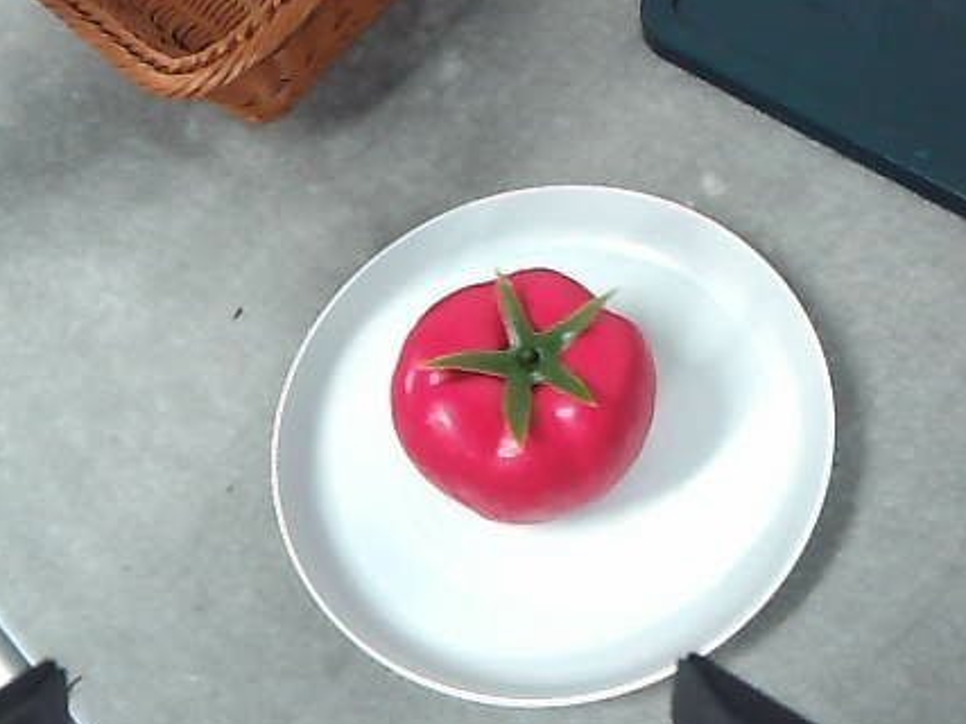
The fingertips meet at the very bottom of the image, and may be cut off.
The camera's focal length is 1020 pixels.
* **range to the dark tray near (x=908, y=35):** 36.2 cm
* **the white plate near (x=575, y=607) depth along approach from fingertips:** 18.3 cm
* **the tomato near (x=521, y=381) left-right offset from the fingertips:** Right: 4.3 cm
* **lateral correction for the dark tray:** Right: 18.9 cm
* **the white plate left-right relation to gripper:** Right
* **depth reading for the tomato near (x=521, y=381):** 29.5 cm
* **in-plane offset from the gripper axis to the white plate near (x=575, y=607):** Right: 6.5 cm; down: 9.6 cm
